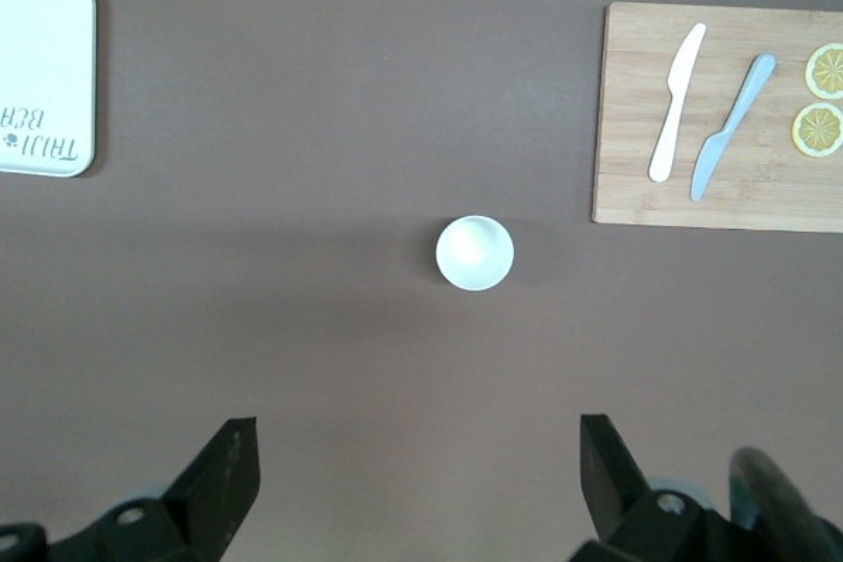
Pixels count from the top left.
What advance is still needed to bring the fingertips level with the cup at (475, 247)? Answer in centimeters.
Something like 43.0 cm.
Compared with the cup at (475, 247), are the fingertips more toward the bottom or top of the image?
The fingertips are closer to the bottom edge than the cup at (475, 247).
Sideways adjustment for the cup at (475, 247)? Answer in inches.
My estimate is 1.4 in to the right.
